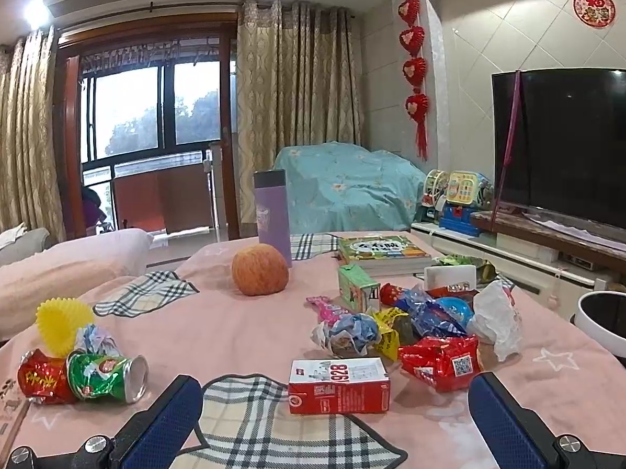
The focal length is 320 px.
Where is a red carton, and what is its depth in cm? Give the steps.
Position in the image: (340, 386)
Opposite edges: (287, 387), (390, 385)
Span in the image = √((390 - 287)² + (387 - 385)²) = 103 px
Actual span ≈ 8.6 cm
Depth = focal length × actual span / span in the image = 320 × 8.6 / 103 = 26.7 cm
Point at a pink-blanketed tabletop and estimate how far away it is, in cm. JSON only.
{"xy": [558, 385], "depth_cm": 26.4}
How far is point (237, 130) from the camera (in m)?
2.370
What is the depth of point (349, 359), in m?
0.302
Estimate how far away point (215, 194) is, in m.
3.483
